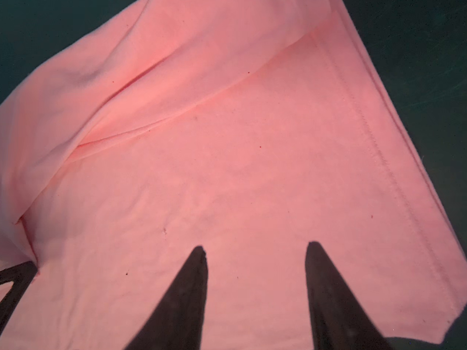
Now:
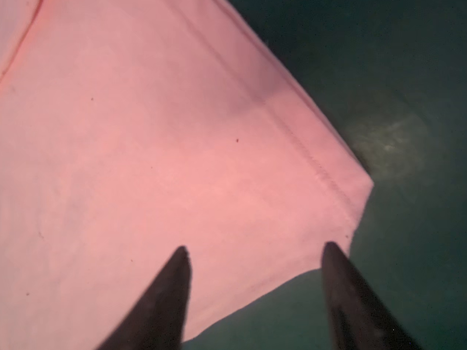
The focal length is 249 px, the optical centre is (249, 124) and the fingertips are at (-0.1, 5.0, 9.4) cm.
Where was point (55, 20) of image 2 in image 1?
[256, 85]
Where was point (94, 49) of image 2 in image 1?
[278, 114]
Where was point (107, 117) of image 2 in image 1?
[267, 163]
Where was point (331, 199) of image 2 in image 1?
[441, 288]
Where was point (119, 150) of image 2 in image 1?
[266, 190]
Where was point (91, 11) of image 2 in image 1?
[289, 89]
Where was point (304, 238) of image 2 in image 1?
[401, 308]
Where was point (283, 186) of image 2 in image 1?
[399, 264]
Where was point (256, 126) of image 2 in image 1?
[391, 212]
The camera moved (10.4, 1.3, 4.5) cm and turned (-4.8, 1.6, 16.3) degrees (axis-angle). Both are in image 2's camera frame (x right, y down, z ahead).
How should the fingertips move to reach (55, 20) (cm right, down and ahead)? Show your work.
Same point in image 1: (256, 85)
Lens distortion: small
Corrected for the turn = (256, 85) rotated by (4.8, -1.6, -16.3) degrees = (235, 64)
Parallax in x = 235 - 55 = 180 px
Pixels from centre = 235 - 249 = -14 px
Depth = (focal length * move right - pixels from centre * move ahead) / parallax = (249 * 10.4 - (-14) * 4.5) / 180 = (2589.6 - (-63)) / 180 = 2652.6 / 180 = 14.7 cm
Right of the camera: about -11.6 cm
Down from the camera: about -5.8 cm
Offset = (right, down, depth) - fingertips = (-11.6, -5.8, 14.7) - (-0.1, 5.0, 9.4) = (-11.5, -10.8, 5.3) cm
Would the fingertips close on that exact spot? no
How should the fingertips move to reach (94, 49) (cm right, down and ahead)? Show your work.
Same point in image 1: (278, 114)
Lens distortion: small
Corrected for the turn = (278, 114) rotated by (4.8, -1.6, -16.3) degrees = (264, 86)
Parallax in x = 264 - 94 = 170 px
Pixels from centre = 264 - 249 = 15 px
Depth = (focal length * move right - pixels from centre * move ahead) / parallax = (249 * 10.4 - 15 * 4.5) / 170 = (2589.6 - 67.5) / 170 = 2522.1 / 170 = 14.8 cm
Right of the camera: about -9.3 cm
Down from the camera: about -4.1 cm
Offset = (right, down, depth) - fingertips = (-9.3, -4.1, 14.8) - (-0.1, 5.0, 9.4) = (-9.2, -9.1, 5.4) cm
Would the fingertips close on that exact spot? no
